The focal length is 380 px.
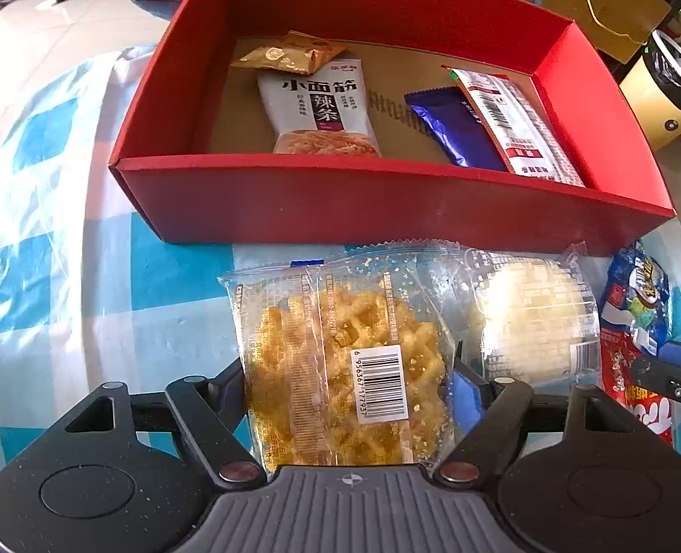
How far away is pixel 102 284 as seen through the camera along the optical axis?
0.16m

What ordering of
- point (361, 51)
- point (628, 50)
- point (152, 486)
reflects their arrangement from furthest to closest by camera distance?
1. point (628, 50)
2. point (361, 51)
3. point (152, 486)

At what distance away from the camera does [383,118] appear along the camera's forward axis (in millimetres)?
216

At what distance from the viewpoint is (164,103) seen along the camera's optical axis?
0.476 ft

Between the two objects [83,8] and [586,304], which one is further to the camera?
[83,8]

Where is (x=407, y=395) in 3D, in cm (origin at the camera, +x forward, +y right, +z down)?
(12.4, 2.3, 4.1)

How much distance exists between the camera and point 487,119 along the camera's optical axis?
20.1cm

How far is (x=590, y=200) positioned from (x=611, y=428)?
112mm

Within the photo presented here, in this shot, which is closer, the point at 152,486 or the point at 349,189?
the point at 152,486

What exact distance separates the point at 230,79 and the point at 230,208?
124 mm

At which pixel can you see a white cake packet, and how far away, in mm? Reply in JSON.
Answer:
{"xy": [536, 323], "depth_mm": 145}

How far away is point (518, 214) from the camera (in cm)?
15.4

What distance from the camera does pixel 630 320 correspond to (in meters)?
0.19

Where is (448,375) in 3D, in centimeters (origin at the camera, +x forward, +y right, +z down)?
(12.8, 3.9, 3.6)

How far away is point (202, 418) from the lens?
78mm

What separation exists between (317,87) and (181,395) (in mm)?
181

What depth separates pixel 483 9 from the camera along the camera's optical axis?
0.21 meters

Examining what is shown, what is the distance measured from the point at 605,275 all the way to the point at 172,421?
9.88 inches
